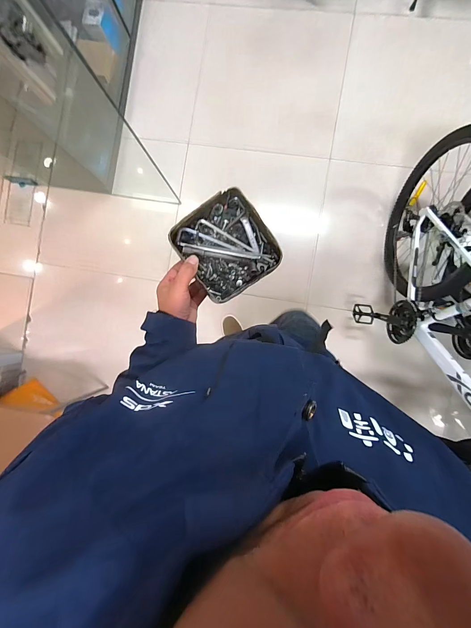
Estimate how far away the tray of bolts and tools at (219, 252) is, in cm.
51.9
